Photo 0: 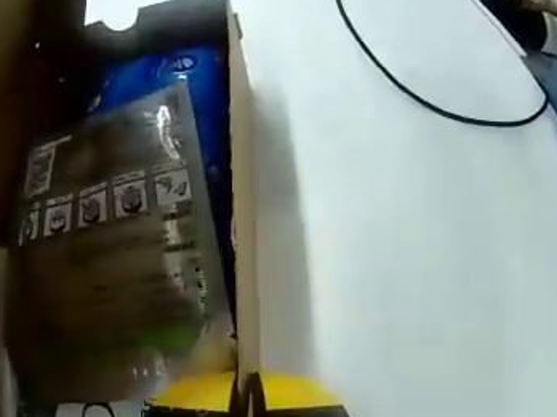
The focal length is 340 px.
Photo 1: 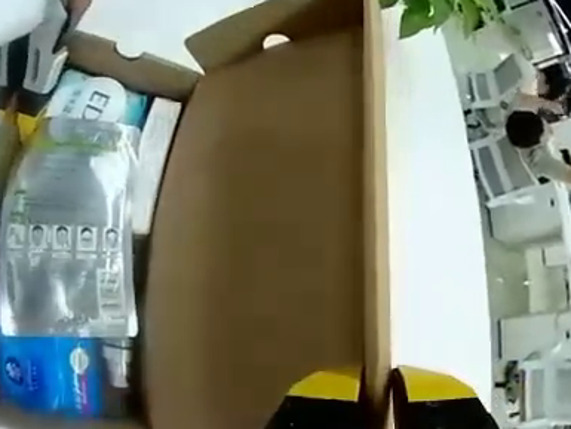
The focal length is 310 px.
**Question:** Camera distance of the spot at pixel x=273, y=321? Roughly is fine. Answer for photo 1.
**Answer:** The camera is 140 mm from the spot at pixel x=273, y=321.

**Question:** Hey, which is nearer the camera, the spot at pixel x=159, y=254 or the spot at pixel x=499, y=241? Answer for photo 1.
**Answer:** The spot at pixel x=159, y=254 sits closer.

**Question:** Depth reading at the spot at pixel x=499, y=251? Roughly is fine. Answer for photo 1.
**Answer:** About 2409 mm.

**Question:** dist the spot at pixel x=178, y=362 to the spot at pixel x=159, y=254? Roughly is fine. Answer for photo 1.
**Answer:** It comes to 71 mm.

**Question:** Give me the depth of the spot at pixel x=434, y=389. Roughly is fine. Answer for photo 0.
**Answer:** 157 mm or so.

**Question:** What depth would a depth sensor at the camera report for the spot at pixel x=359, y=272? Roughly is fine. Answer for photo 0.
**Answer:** Close to 192 mm.

